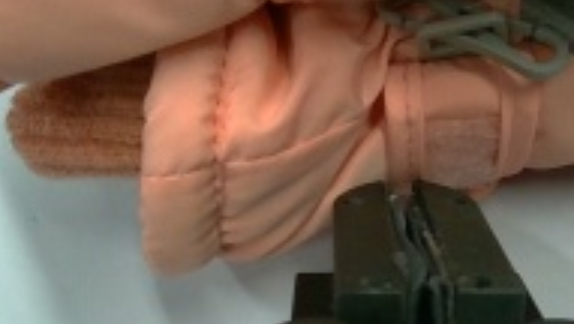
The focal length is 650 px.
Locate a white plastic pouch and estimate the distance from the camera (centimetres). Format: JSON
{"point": null, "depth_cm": null}
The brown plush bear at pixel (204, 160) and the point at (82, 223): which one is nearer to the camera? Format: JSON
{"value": null}
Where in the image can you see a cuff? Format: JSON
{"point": [458, 148]}
